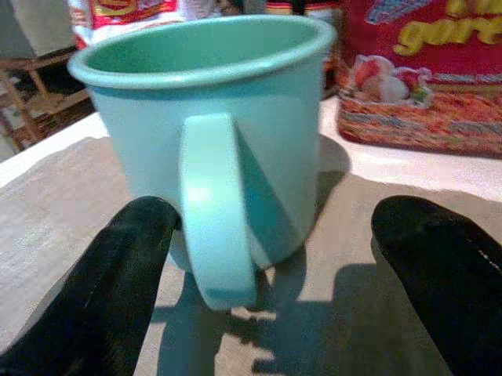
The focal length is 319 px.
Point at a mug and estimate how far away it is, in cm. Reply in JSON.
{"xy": [212, 133], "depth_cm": 7.4}
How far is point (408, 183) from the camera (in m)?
0.15
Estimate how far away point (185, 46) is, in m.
0.14
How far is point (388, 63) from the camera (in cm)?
15.6
